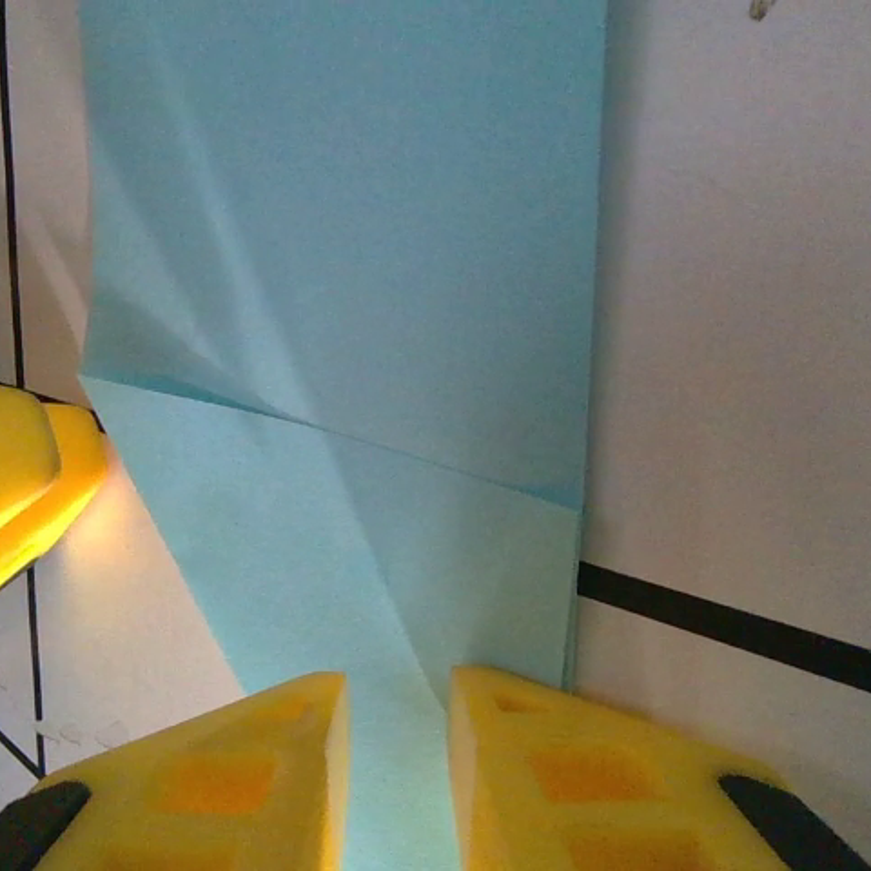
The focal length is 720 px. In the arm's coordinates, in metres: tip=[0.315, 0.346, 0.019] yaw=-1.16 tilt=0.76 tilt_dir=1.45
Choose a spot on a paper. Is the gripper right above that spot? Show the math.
Paper: at (347, 236)
Spot straight below the gripper: (426, 690)
Offset right in the picture: about -0.010 m
Offset up in the picture: about 0.061 m
Picture right, in the arm's axes = (cos(yaw), sin(yaw)) = (cos(-1.16), sin(-1.16)) = (0.399, -0.917)
Picture up, in the arm's axes = (-sin(yaw), cos(yaw)) = (0.917, 0.399)
Move = offset right * picture right + offset up * picture up = -0.010 * (0.399, -0.917) + 0.061 * (0.917, 0.399) = (0.052, 0.034) m
New position = tip + move = (0.315, 0.346) + (0.052, 0.034) = (0.367, 0.380) m
Distance to move = sqrt(0.052^2 + 0.034^2) = 0.062 m
Lined up (within 0.02 m)? 0.062 >= 0.02, so no
